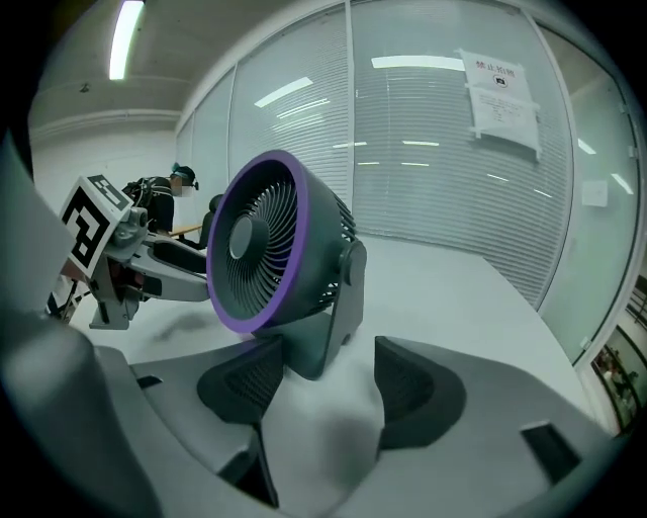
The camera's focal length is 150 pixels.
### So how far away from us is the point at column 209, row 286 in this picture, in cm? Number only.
14.1

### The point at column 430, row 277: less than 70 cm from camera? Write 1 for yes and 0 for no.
1

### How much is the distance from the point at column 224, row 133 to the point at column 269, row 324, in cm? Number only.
172.8

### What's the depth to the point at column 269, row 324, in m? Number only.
0.087

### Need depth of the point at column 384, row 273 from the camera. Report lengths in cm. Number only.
34.3

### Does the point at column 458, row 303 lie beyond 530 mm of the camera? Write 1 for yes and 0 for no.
0

